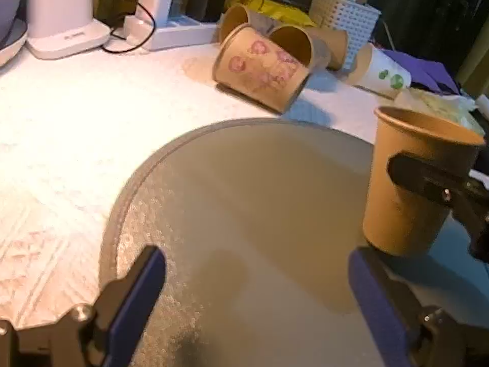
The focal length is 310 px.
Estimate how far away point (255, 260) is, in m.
0.17
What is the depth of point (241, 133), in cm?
26.4
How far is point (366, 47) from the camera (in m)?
0.43
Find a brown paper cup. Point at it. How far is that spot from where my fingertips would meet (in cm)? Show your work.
Where the fingertips would meet: pixel (254, 253), depth ≈ 13.1 cm
Brown paper cup: pixel (255, 68), depth ≈ 28.5 cm
Forward = object depth − fingertip depth = 28.5 − 13.1 = 15.4 cm
Right of the fingertips ≈ 0.0 cm
Down from the fingertips ≈ -13.4 cm
Straight-line distance = √(forward² + right² + down²) = √(15.4² + 0.0² + (-13.4)²) = 20.4 cm
